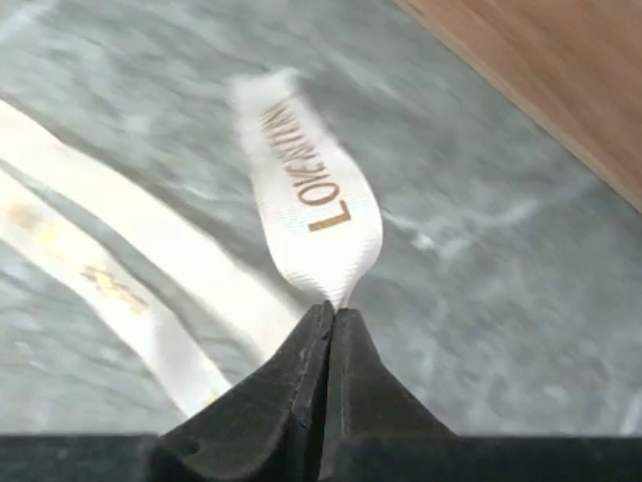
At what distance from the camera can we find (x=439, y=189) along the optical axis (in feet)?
1.17

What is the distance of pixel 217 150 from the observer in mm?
336

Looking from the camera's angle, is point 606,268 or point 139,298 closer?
point 139,298

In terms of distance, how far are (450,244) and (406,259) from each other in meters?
0.03

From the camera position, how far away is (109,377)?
12.87 inches

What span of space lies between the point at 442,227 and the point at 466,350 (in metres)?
0.07

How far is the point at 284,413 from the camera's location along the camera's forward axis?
3.43 inches

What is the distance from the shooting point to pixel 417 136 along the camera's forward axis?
0.35 metres

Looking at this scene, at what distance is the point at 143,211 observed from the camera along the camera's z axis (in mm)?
329

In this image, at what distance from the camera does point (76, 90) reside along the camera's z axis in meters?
0.33

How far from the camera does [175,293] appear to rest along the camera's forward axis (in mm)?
332

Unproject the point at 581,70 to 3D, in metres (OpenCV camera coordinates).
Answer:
(0.139, -0.091, 0.356)

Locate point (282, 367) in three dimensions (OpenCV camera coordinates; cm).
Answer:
(-0.6, 2.0, 10.6)

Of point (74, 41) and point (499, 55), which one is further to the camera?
point (499, 55)

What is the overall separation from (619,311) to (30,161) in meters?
0.31

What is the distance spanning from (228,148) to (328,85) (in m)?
0.06
